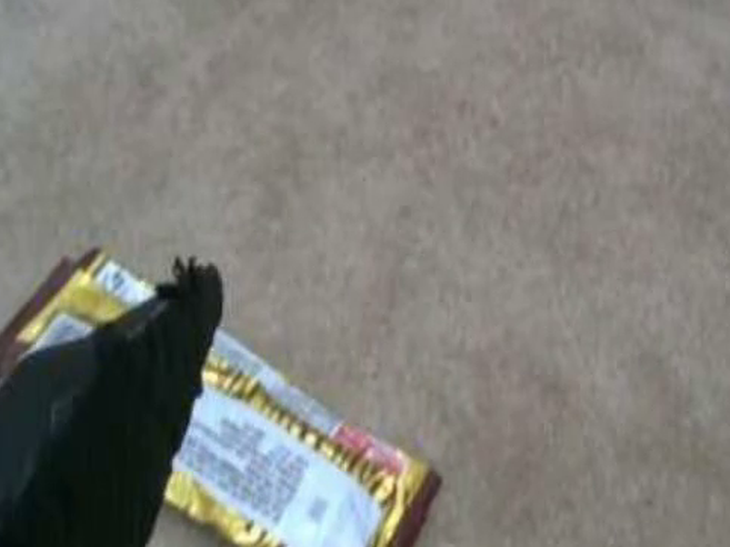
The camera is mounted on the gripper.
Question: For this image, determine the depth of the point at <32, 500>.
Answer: Depth: 3.1 in.

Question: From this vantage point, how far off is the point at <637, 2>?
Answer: Maybe 24.8 in.

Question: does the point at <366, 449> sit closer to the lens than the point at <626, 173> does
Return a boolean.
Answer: true

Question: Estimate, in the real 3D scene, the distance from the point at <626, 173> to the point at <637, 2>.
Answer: My estimate is 7.8 in.

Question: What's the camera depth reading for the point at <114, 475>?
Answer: Roughly 3.7 in.

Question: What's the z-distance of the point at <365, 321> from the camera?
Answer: The camera is 15.7 in from the point at <365, 321>.

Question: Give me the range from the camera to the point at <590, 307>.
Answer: That's 16.4 in.

